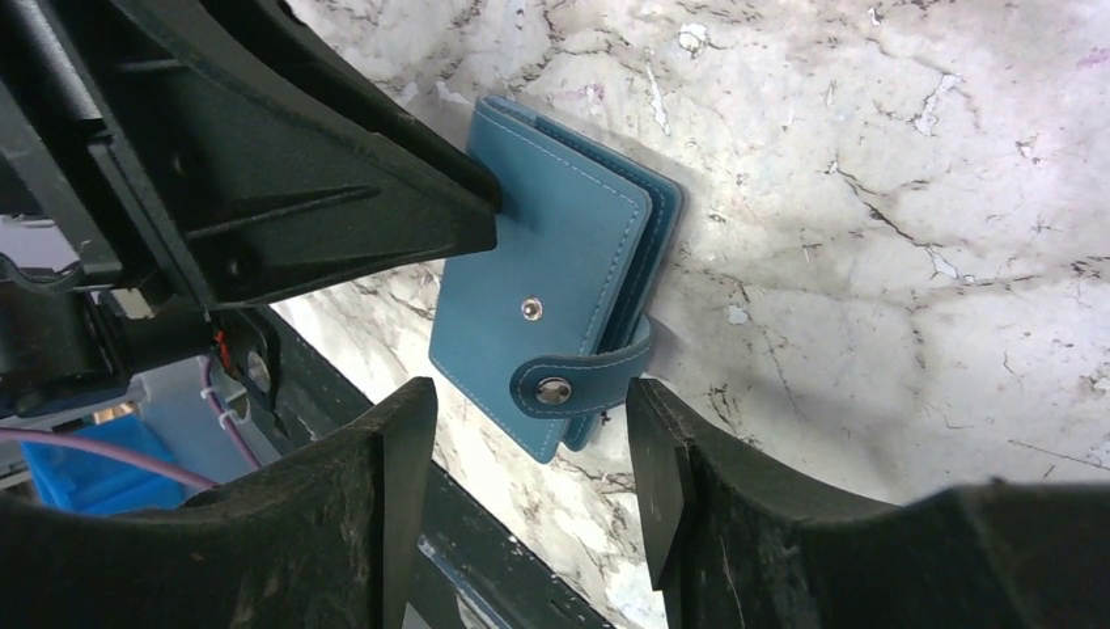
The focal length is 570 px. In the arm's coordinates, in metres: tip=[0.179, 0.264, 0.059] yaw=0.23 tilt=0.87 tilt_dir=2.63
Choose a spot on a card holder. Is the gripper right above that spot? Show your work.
Card holder: at (563, 290)
Where the gripper would land: (568, 371)
Gap right in the image ≈ -0.014 m
Gap up in the image ≈ 0.018 m
Image right, in the arm's axes = (cos(yaw), sin(yaw)) = (cos(0.23), sin(0.23)) = (0.974, 0.228)
Image up, in the arm's axes = (-sin(yaw), cos(yaw)) = (-0.228, 0.974)
Move = gap right × image right + gap up × image up = -0.014 × (0.974, 0.228) + 0.018 × (-0.228, 0.974) = (-0.018, 0.014) m
Target = tip + move = (0.179, 0.264) + (-0.018, 0.014) = (0.161, 0.278) m
Length of the move = √((-0.018)² + 0.014²) = 0.023 m
Lined up (within 0.02 m)? 0.023 ≥ 0.02, so no
